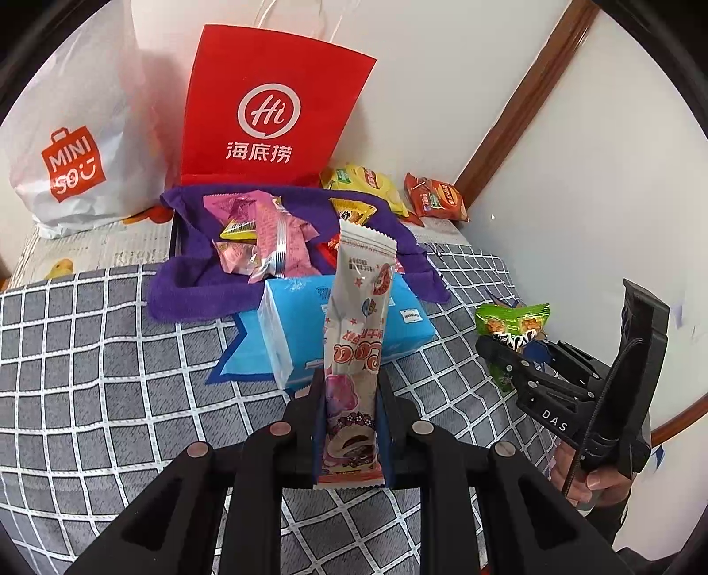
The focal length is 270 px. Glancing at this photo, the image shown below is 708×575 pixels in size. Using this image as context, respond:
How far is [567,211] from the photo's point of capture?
0.457m

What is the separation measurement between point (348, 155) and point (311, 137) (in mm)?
191

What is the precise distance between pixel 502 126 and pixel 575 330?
0.548 metres

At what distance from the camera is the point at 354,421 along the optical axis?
99 mm

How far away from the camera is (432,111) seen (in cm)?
46.3

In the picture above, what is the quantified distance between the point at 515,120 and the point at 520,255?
37.0 centimetres

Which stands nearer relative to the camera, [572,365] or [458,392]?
[572,365]

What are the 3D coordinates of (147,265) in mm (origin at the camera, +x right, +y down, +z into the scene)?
(-225, -47, 240)

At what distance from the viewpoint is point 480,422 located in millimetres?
274

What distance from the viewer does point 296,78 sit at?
24.8 cm

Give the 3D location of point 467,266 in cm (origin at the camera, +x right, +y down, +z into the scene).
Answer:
(23.8, -8.2, 50.5)

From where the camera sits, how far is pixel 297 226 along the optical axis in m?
0.260

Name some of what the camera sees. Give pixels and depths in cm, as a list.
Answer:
- long white-and-pink snack stick (355,354): 9.7 cm

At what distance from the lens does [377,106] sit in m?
0.423

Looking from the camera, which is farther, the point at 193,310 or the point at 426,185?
the point at 426,185

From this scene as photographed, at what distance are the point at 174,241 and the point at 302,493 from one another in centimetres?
28.5

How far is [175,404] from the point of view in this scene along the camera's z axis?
18.2 cm

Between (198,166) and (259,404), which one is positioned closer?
(259,404)
